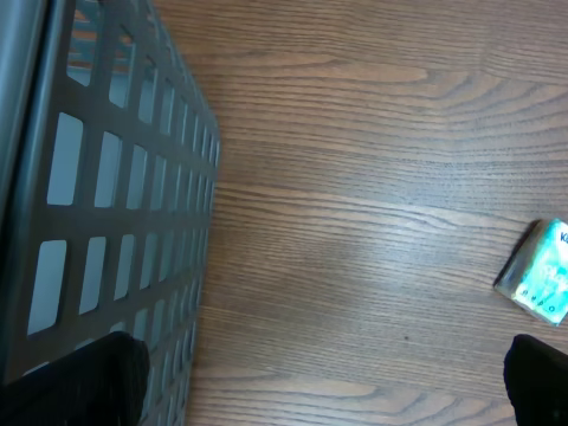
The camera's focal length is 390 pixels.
how far do I still have to push forward to be even with the Kleenex pack
Give it in inches. Digits only. -> 7.4
Where does the Kleenex pack sit, left or right, with respect to the gripper? -> right
